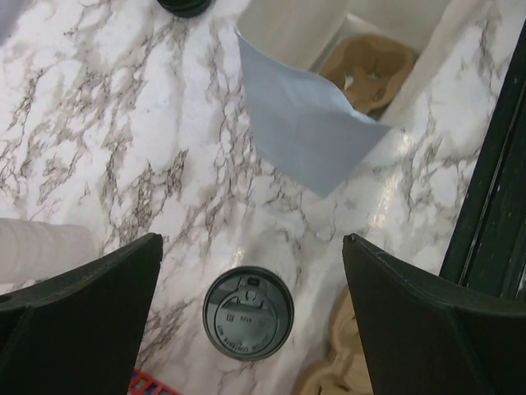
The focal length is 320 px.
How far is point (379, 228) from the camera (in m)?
0.429
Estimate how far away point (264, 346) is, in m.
0.300
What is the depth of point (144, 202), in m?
0.440
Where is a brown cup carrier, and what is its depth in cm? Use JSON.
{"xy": [371, 61], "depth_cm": 43.6}
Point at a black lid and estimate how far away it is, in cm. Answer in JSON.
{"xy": [249, 306], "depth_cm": 30.5}
